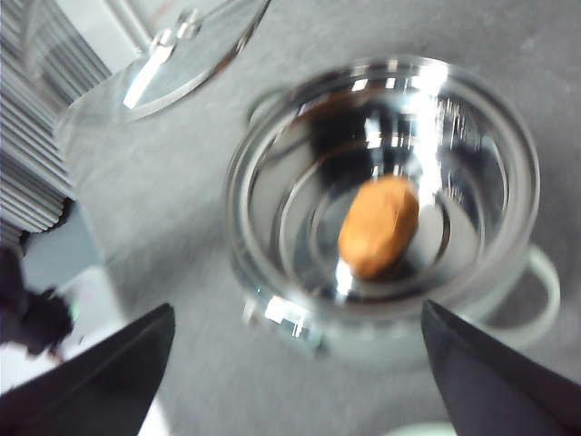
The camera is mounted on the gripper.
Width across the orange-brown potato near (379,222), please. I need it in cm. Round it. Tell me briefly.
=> 6 centimeters
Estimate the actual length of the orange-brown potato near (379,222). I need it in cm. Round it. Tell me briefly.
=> Maybe 9 centimeters.
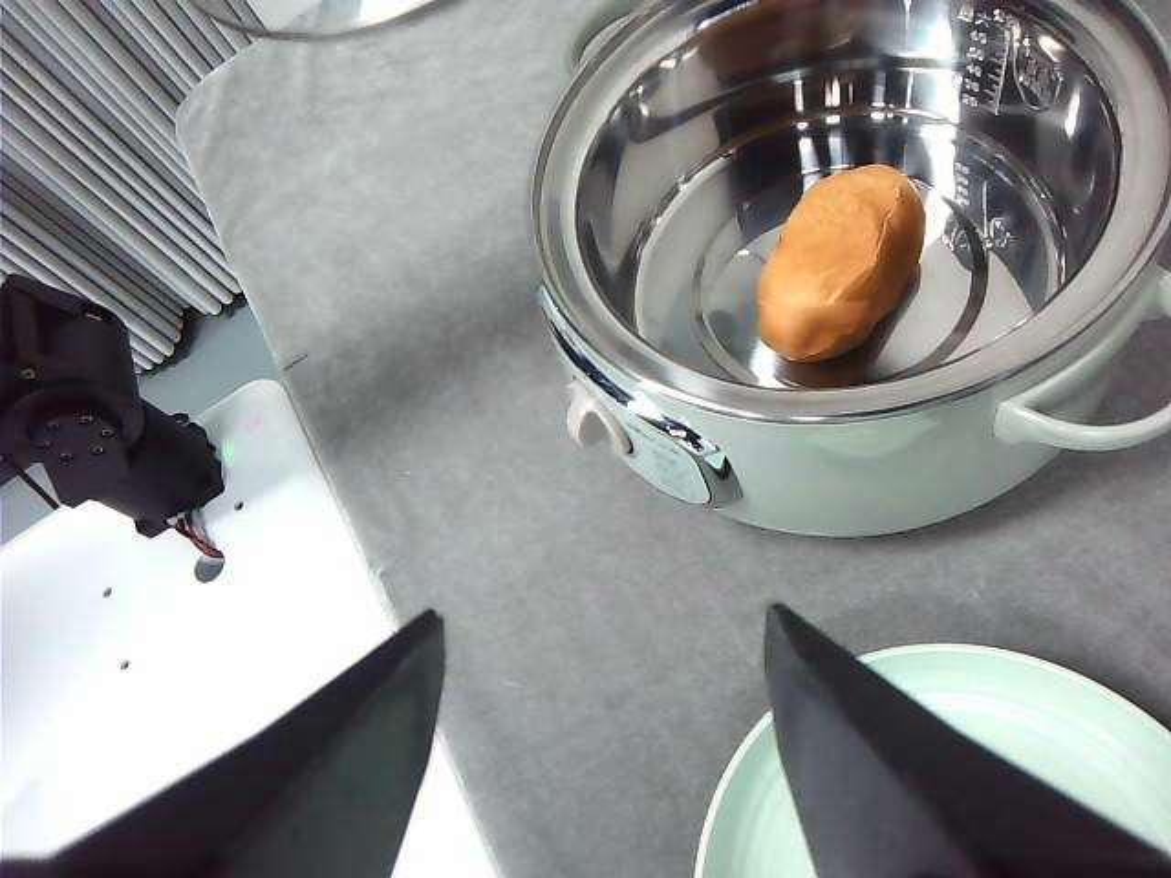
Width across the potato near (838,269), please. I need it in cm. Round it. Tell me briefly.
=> 6 centimeters
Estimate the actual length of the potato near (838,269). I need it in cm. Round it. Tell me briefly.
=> Maybe 9 centimeters.
